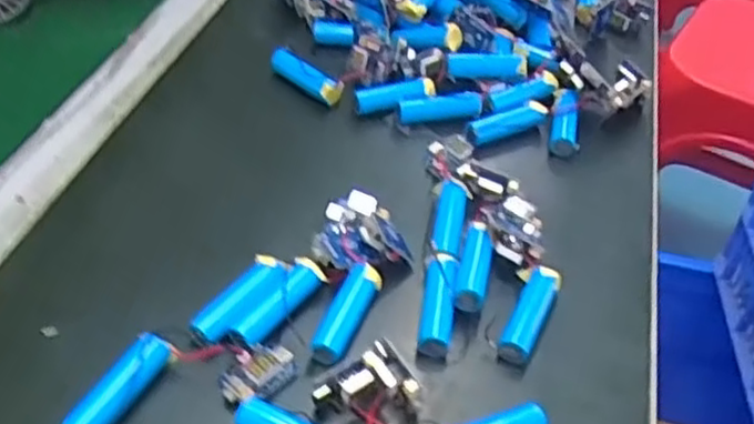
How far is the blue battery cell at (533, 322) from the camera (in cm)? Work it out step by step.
Endpoints: (550, 267), (508, 363)
Physical span ≈ 4.8 cm
Span in pixels = √((550 − 508)² + (363 − 267)²) = 105 px
Focal length ≈ 780 px
Depth = focal length × physical span / span in pixels = 780 × 4.8 / 105 = 35.7 cm
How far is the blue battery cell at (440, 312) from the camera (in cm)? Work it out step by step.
Endpoints: (443, 253), (431, 358)
Physical span ≈ 4.9 cm
Span in pixels = √((443 − 431)² + (358 − 253)²) = 106 px
Depth = focal length × physical span / span in pixels = 780 × 4.9 / 106 = 36.1 cm
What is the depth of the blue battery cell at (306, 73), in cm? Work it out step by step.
Endpoints: (271, 54), (340, 98)
Physical span ≈ 5.0 cm
Span in pixels = √((340 − 271)² + (98 − 54)²) = 82 px
Depth = focal length × physical span / span in pixels = 780 × 5.0 / 82 = 47.6 cm
